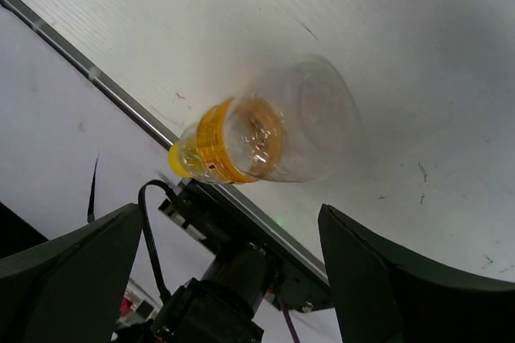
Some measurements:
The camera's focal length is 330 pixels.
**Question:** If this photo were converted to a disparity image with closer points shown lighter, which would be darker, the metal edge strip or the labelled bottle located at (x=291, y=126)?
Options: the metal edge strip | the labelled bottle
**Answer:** the metal edge strip

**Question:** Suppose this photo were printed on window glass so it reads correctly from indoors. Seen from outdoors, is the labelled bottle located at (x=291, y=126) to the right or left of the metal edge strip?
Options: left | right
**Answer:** left

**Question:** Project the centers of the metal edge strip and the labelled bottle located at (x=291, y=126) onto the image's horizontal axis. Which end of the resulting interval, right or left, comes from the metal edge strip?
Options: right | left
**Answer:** left

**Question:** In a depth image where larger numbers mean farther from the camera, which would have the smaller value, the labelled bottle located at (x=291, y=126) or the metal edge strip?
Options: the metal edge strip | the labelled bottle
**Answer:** the labelled bottle

